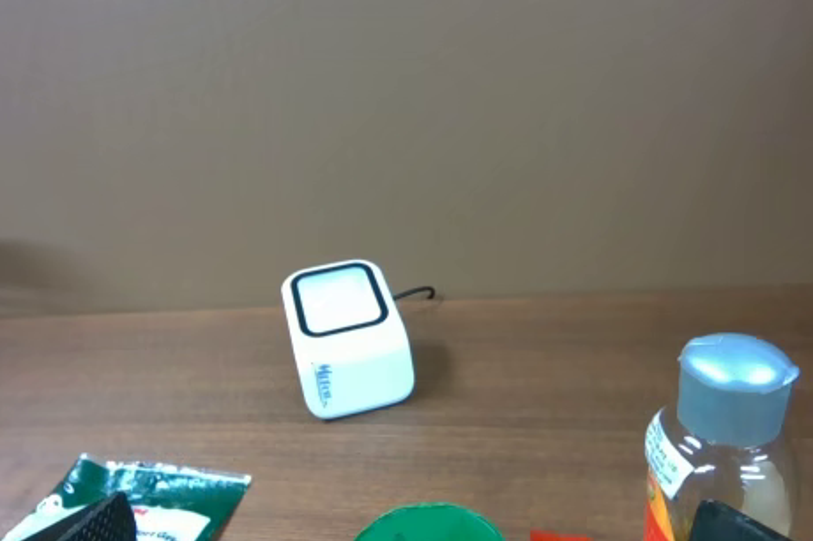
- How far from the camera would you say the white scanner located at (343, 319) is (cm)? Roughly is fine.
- about 46 cm
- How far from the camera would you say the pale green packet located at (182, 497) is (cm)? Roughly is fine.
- about 38 cm
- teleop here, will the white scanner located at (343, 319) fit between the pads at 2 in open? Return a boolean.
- false
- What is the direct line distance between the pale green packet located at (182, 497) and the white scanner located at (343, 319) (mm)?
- about 172 mm
